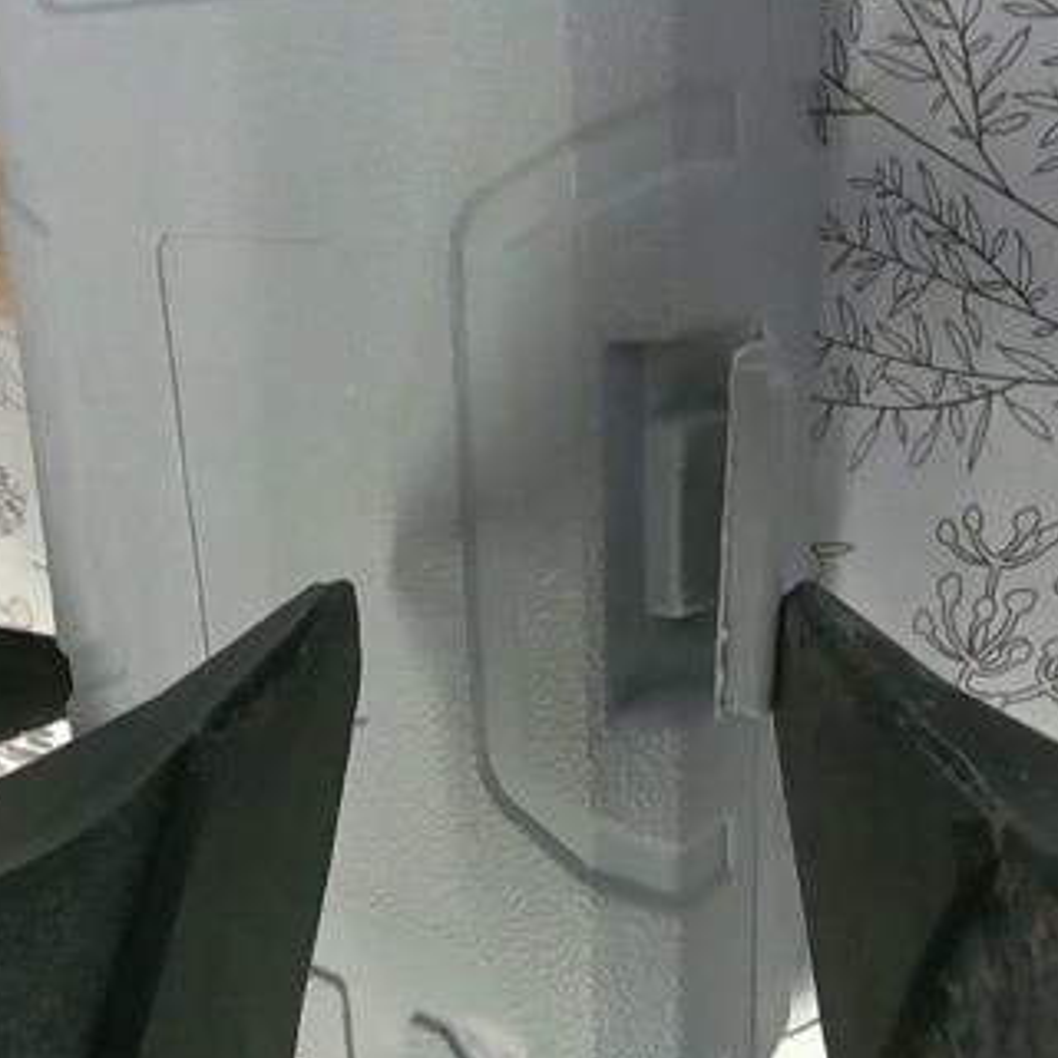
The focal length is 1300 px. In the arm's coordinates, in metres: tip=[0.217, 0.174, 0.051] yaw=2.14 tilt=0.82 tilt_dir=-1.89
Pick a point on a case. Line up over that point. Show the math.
Case: at (325, 236)
Going straight down, the gripper lands at: (560, 613)
Gap right in the image ≈ -0.030 m
Gap up in the image ≈ 0.042 m
Image right, in the arm's axes = (cos(yaw), sin(yaw)) = (cos(2.14), sin(2.14)) = (-0.539, 0.842)
Image up, in the arm's axes = (-sin(yaw), cos(yaw)) = (-0.842, -0.539)
Move = gap right × image right + gap up × image up = -0.030 × (-0.539, 0.842) + 0.042 × (-0.842, -0.539) = (-0.019, -0.048) m
New position = tip + move = (0.217, 0.174) + (-0.019, -0.048) = (0.198, 0.126) m
Length of the move = √((-0.019)² + (-0.048)²) = 0.052 m
Lined up before moving (within 0.02 m)? 0.052 ≥ 0.02, so no
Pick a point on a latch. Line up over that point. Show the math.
Latch: at (755, 530)
Going straight down, the gripper lands at: (560, 613)
Gap right in the image ≈ 0.023 m
Gap up in the image ≈ 0.013 m
Image right, in the arm's axes = (cos(yaw), sin(yaw)) = (cos(2.14), sin(2.14)) = (-0.539, 0.842)
Image up, in the arm's axes = (-sin(yaw), cos(yaw)) = (-0.842, -0.539)
Move = gap right × image right + gap up × image up = 0.023 × (-0.539, 0.842) + 0.013 × (-0.842, -0.539) = (-0.023, 0.012) m
New position = tip + move = (0.217, 0.174) + (-0.023, 0.012) = (0.194, 0.186) m
Length of the move = √((-0.023)² + 0.012²) = 0.026 m
Lined up before moving (within 0.02 m)? 0.026 ≥ 0.02, so no
